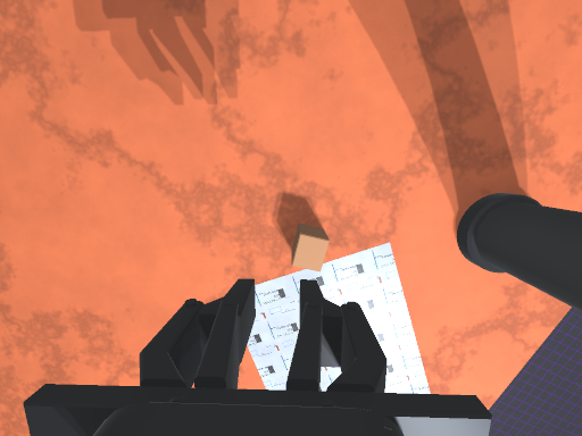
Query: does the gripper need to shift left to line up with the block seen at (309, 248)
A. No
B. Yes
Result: A
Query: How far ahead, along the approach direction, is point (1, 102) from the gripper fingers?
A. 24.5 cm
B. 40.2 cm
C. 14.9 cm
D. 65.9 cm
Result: C
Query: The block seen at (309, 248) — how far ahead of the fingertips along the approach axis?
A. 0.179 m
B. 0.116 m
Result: B
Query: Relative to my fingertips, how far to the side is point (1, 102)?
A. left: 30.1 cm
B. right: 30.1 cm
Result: A
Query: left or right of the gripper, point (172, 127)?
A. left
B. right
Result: A
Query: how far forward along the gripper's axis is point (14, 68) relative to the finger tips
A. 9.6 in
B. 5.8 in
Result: B
